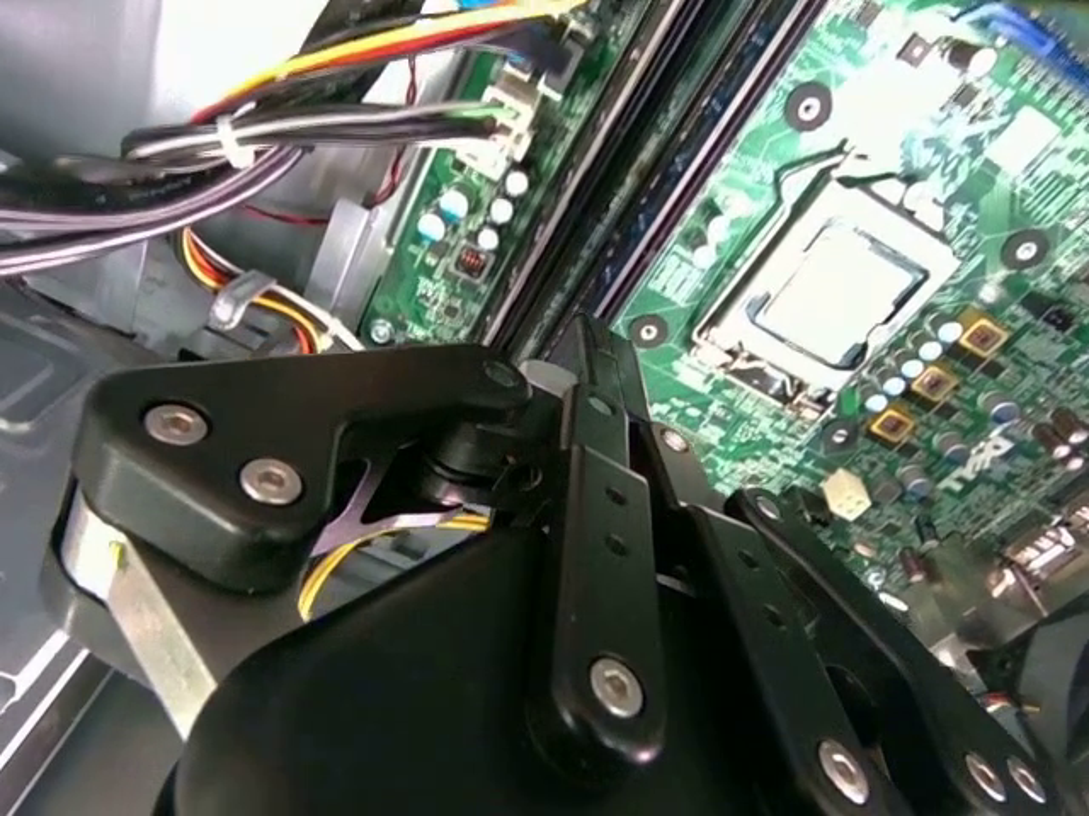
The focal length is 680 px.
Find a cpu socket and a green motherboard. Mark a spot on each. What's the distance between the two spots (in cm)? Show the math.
Cpu socket: pixel (844, 264), depth: about 18.7 cm
Green motherboard: pixel (856, 322), depth: about 19.7 cm
Difference across the image: about 1.7 cm
Depth difference = 19.7 - 18.7 = 1.0 cm
Total distance = sqrt(difference across the image^2 + depth difference^2) = sqrt(1.7^2 + 1.0^2) = 2.0 cm
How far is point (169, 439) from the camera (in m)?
0.073
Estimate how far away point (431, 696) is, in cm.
6.3
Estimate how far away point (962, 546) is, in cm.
23.9
